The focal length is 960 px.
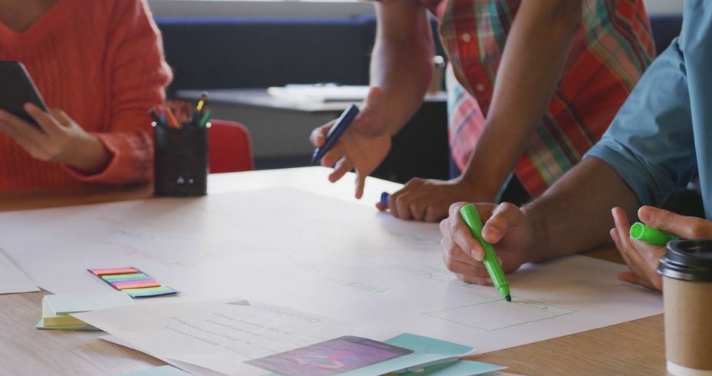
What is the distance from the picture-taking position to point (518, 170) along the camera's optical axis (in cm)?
179

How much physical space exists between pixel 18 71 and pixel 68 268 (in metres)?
0.53

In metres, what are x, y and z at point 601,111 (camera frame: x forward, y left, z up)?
(1.77, -0.45, 0.14)

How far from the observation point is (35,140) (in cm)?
163

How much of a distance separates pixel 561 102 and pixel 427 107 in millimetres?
1967

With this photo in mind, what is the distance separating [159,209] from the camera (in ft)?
5.09

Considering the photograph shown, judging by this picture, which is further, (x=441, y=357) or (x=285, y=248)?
(x=285, y=248)

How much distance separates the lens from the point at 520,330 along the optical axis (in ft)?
3.00

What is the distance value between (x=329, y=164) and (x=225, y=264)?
1.51 feet

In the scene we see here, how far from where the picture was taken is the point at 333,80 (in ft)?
17.5

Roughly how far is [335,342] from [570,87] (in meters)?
1.06

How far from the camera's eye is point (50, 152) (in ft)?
5.37

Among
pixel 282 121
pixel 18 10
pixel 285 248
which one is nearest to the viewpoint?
pixel 285 248

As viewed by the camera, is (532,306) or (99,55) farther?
(99,55)

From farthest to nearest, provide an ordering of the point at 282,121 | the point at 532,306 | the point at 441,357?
the point at 282,121
the point at 532,306
the point at 441,357

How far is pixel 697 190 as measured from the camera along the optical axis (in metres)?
1.55

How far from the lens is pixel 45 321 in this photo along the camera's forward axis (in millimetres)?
935

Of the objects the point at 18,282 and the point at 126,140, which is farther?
the point at 126,140

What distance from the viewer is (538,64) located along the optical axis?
1.55 meters

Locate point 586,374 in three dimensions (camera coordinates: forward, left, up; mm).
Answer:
(799, -193, -156)

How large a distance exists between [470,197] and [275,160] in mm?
3524

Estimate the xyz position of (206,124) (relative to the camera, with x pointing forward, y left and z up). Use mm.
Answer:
(1660, 258, 109)

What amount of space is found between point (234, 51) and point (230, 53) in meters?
0.03
